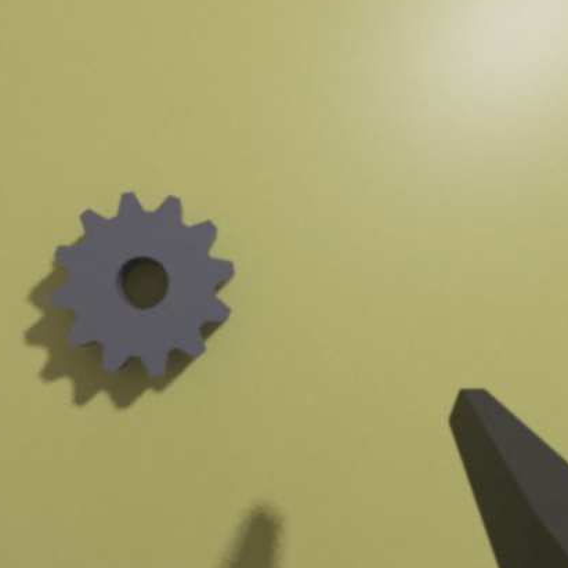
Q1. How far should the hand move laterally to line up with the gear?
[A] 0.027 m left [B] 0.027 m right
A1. A

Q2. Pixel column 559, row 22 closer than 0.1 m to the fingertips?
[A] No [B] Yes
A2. A

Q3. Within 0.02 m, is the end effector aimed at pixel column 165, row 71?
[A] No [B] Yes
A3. A

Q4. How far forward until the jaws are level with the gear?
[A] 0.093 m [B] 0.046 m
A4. B

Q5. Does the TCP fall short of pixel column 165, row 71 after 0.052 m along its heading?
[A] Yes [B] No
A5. A

